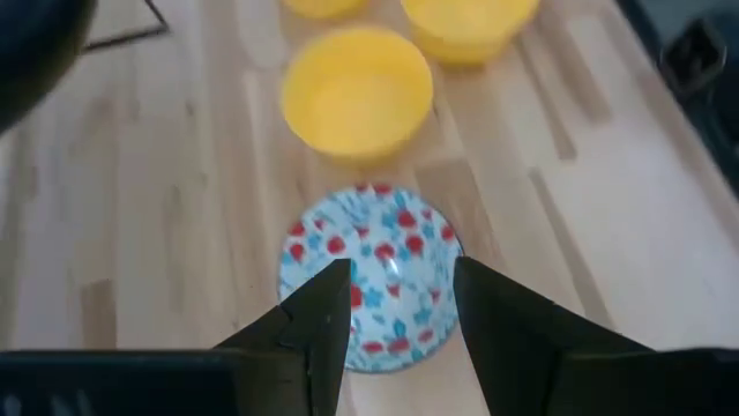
Seen from the wrist camera, the floral mini bowl at pixel (373, 225) is offset from the fingertips by 0.010m left.
Depth aside, aligning with the top bowl at pixel (358, 87) needs a move of 0.023m left and 0.045m up.
In this image, the depth of the floral mini bowl at pixel (373, 225) is roughly 0.253m.
Only counting the approach direction, the top bowl at pixel (358, 87) is forward of the fingertip plane by 0.264m.
